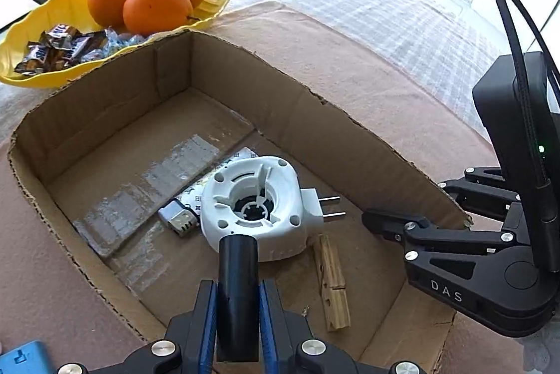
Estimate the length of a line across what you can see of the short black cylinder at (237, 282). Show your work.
True size: about 5.1 cm
Endpoints: (237, 362), (238, 234)
Size in the image = sqrt((238 - 237)^2 + (362 - 234)^2) = 128 px
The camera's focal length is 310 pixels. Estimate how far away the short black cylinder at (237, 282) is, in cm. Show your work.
Distance from the camera = focal length * true size / size in the image = 310 * 5.1 / 128 = 12.4 cm
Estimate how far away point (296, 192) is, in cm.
15.7
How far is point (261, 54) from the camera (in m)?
0.306
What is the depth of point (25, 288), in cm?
16.6
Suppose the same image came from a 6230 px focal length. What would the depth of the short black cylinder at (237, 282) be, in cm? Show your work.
Distance from the camera = focal length * true size / size in the image = 6230 * 5.1 / 128 = 248.2 cm
